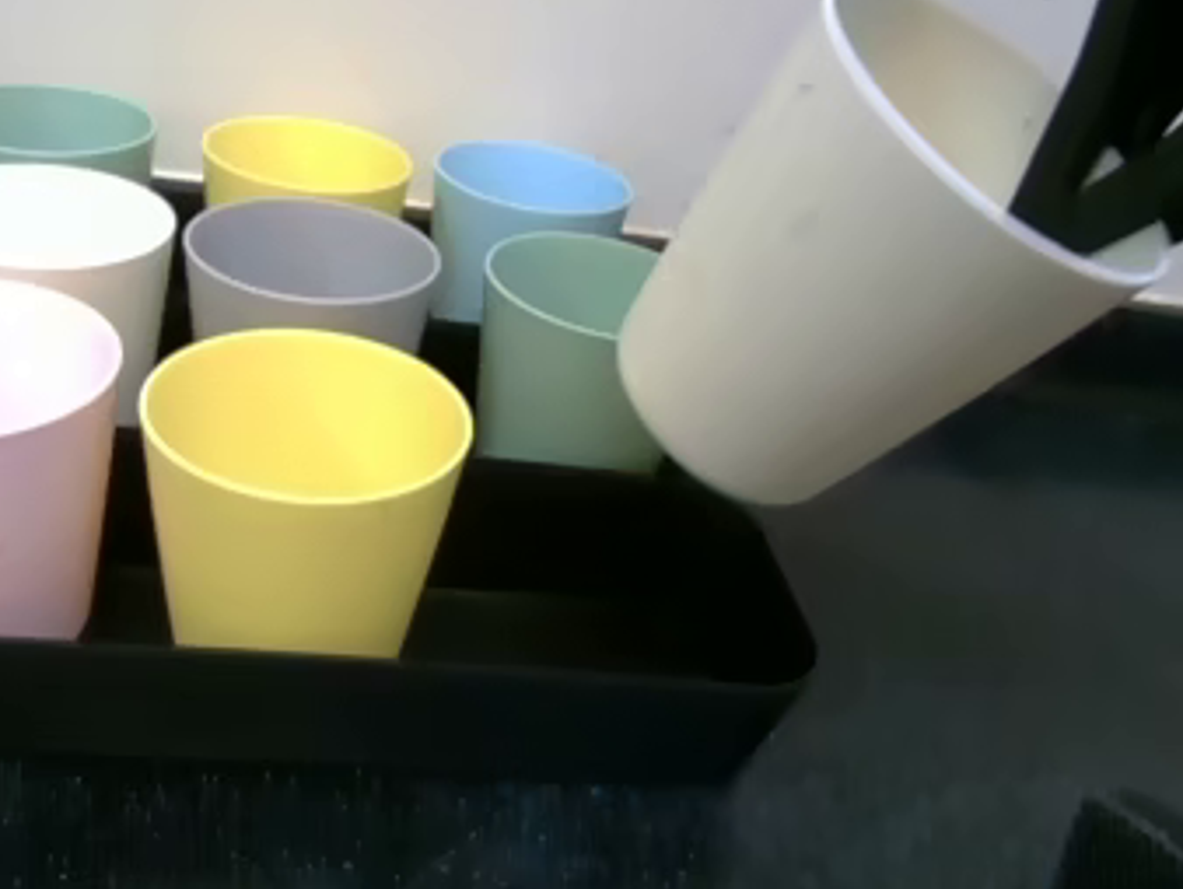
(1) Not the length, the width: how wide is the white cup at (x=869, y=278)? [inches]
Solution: Probably around 2.6 inches.
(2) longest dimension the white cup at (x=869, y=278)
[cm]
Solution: My estimate is 10.3 centimeters.
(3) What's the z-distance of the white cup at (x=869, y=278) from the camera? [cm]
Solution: It's 19.1 centimeters away.
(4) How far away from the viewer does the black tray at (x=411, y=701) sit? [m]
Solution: I'd estimate 0.270 meters.
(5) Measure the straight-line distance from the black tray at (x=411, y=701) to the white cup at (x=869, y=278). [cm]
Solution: That's roughly 14.2 centimeters.
